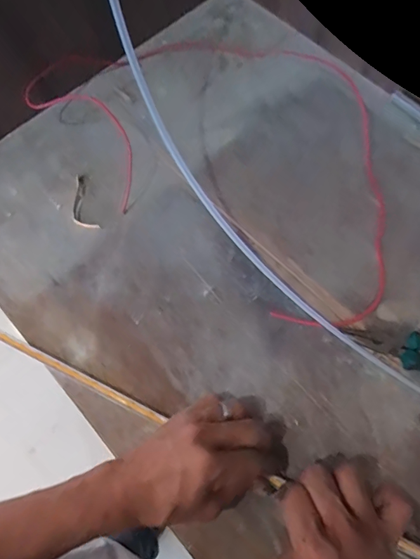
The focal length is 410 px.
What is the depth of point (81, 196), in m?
0.49
